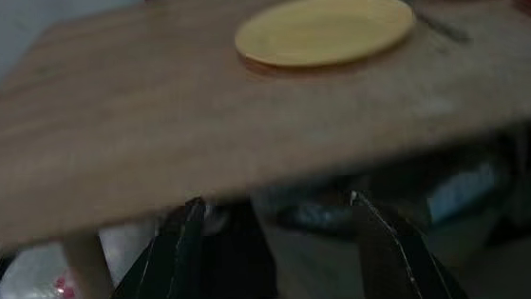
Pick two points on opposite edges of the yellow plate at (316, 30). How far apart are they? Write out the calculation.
True span ≈ 19.6 cm
Edges: (235, 42), (413, 17)
Span in the image = sqrt((413 - 235)^2 + (42 - 17)^2) = 180 px
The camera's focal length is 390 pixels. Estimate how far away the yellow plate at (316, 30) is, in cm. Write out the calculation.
Depth = focal length * true span / span in the image = 390 * 19.6 / 180 = 42.5 cm
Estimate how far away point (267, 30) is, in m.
0.47
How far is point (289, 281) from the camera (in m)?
0.77
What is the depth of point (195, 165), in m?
0.30
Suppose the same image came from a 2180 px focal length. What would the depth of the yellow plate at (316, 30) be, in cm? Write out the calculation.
Depth = focal length * true span / span in the image = 2180 * 19.6 / 180 = 237.4 cm
